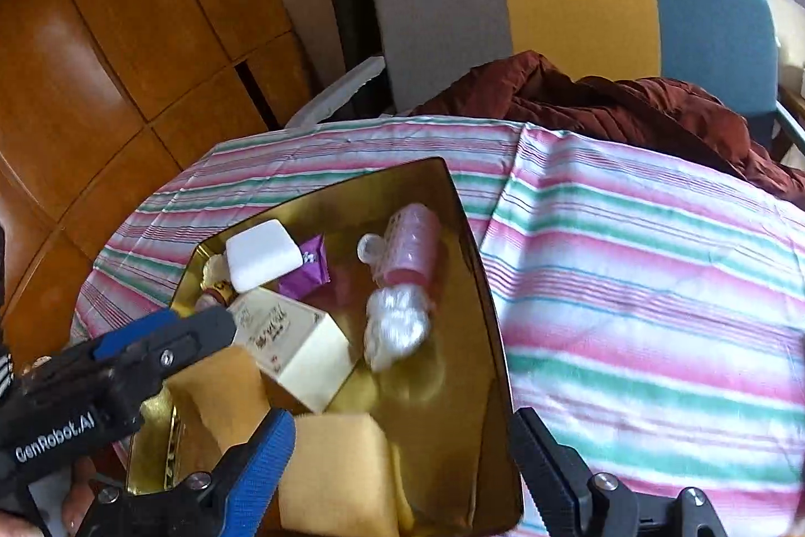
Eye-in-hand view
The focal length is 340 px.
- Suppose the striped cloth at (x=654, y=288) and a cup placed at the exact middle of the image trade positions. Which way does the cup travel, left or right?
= right
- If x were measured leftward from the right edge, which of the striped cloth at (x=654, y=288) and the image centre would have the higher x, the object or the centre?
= the centre
